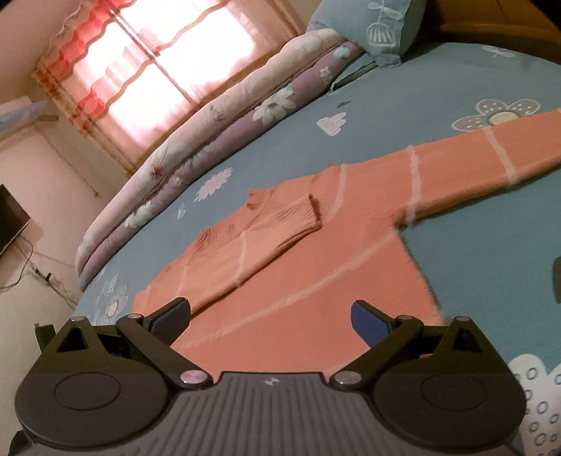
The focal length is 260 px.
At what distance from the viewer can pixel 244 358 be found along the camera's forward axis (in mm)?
247

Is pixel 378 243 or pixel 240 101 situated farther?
pixel 240 101

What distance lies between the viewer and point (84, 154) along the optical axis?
7.102ft

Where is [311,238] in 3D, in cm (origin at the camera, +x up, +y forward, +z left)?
(0.3, 30.3, -4.7)

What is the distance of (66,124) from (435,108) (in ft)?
10.135

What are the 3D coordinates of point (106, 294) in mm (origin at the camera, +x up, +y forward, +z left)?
(-187, 776, 579)

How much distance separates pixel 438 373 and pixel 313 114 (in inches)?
28.38

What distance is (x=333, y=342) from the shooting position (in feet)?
0.649

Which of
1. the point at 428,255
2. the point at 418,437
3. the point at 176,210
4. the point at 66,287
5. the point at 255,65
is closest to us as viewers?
the point at 418,437

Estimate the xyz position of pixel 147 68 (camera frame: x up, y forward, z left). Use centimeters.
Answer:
(153.5, 176.7, 110.4)

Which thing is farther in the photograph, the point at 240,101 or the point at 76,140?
the point at 76,140

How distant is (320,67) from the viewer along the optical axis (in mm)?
717

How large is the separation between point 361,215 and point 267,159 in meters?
0.408

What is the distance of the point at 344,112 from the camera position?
0.537 metres

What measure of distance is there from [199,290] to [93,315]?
2.159ft

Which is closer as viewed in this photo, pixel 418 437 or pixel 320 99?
pixel 418 437

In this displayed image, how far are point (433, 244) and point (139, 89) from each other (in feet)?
8.430

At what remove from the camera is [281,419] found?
4.4cm

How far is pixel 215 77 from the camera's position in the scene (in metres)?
1.922

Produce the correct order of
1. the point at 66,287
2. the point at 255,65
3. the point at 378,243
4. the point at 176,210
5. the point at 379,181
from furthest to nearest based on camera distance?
the point at 255,65 > the point at 66,287 > the point at 176,210 > the point at 379,181 > the point at 378,243

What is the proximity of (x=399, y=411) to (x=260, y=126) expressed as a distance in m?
0.886

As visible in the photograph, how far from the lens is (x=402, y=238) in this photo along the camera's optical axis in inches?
9.11

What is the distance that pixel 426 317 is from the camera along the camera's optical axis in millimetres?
157
